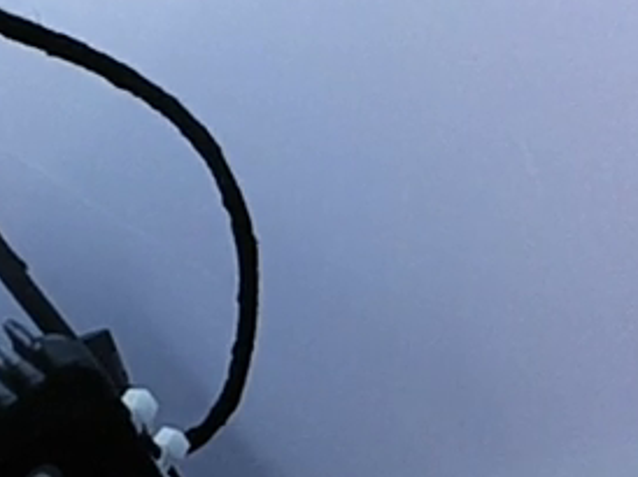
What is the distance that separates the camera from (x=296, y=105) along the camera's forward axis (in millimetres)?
591

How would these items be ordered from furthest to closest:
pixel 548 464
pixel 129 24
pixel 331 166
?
pixel 548 464 → pixel 331 166 → pixel 129 24

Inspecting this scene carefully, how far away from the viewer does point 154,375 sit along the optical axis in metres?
0.601

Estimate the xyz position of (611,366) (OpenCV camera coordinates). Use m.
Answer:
(0.262, 0.109, 0.667)

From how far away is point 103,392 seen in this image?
0.113m

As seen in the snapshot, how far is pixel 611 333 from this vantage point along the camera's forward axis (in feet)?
2.170

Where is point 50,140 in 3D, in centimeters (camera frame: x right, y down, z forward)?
(-19.8, -7.6, 56.4)

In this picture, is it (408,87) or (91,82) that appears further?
(408,87)

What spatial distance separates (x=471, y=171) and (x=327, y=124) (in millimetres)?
121

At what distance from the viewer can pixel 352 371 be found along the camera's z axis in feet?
2.061

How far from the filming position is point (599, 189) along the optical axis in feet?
2.099

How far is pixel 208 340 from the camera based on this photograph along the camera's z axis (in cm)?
60.3

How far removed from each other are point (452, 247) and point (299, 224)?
125mm

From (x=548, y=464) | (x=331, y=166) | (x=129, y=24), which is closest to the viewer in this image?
(x=129, y=24)

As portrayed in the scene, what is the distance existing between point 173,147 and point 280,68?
9.9 cm

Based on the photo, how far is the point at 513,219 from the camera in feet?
2.071

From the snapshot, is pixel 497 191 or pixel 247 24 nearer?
pixel 247 24

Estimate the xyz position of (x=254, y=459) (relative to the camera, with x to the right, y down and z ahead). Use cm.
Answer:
(-5.2, 18.0, 62.7)

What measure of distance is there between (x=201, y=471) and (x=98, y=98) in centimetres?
30.8

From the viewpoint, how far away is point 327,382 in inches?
24.68

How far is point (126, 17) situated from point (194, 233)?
0.171 metres

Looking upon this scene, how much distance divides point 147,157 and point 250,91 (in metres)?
0.090

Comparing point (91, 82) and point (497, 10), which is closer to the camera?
point (91, 82)
